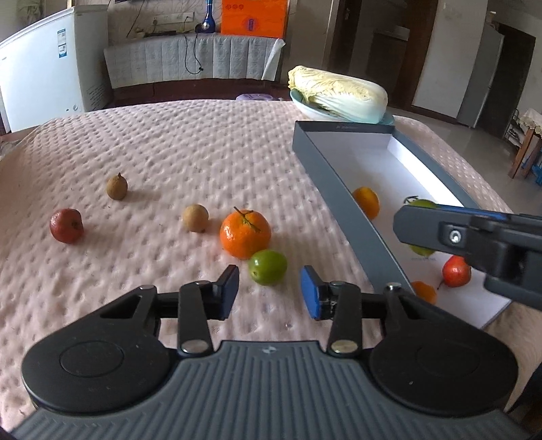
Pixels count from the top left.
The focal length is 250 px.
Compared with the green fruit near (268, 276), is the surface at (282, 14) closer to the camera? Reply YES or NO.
NO
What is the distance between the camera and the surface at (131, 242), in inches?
Close to 7.9 in.
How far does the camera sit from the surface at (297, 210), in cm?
That's 25.3 cm.
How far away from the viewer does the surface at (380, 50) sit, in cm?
256.8 cm, roughly.
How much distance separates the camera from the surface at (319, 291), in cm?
Approximately 10.6 cm.
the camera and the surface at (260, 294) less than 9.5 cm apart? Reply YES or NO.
NO
